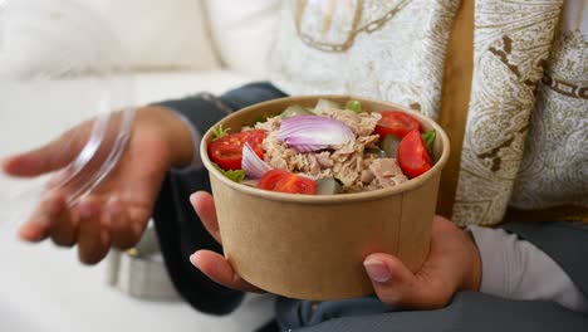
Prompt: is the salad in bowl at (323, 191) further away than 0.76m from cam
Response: no

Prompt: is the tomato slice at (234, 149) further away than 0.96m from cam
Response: no

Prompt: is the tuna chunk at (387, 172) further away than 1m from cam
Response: no

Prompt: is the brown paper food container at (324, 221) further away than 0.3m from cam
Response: yes

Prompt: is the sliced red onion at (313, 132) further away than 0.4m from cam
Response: yes

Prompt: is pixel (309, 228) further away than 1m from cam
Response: no

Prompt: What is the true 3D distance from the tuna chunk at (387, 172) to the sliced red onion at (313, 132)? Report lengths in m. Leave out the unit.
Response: 0.053

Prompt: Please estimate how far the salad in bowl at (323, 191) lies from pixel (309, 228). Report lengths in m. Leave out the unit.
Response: 0.023

